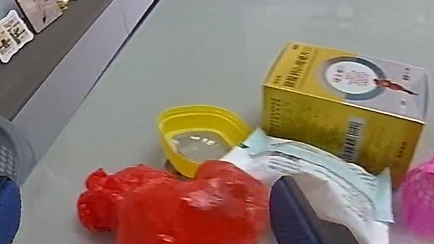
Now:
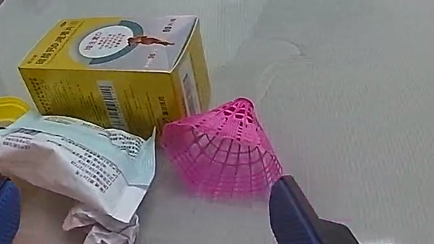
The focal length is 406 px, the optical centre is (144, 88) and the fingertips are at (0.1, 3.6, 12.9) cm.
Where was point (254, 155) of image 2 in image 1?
out of view
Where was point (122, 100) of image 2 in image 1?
[366, 138]
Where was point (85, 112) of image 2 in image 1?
[317, 141]
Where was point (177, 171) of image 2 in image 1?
[401, 210]
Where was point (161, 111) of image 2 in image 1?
[396, 154]
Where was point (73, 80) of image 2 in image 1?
[323, 110]
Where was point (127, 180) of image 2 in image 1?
[375, 216]
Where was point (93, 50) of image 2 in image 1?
[343, 84]
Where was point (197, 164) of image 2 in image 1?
[416, 205]
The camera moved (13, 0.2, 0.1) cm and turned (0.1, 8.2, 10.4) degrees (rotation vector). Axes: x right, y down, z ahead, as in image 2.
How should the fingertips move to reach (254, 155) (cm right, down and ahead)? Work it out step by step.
Same point in image 1: out of view, so can't triangulate
Depth by eye ≈ 21.7 cm
Right of the camera ≈ 6.1 cm
Down from the camera ≈ 3.7 cm
Offset = (right, down, depth) − fingertips = (6.1, 3.7, 21.7) − (0.1, 3.6, 12.9) = (6.0, 0.1, 8.8) cm
Between the fingers? no
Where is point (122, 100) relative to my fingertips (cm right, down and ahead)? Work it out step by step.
Same point in image 1: (366, 138)
Lens distortion: too large to triangulate
Depth by eye ≈ 25.8 cm
Right of the camera = (x − centre x) × depth ÷ focal length = (122 − 144) × 25.8 ÷ 406 = -1.4 cm
Down from the camera = (y − centre y) × depth ÷ focal length = (100 − 88) × 25.8 ÷ 406 = 0.8 cm
Offset = (right, down, depth) − fingertips = (-1.4, 0.8, 25.8) − (0.1, 3.6, 12.9) = (-1.5, -2.8, 12.9) cm
Between the fingers? no
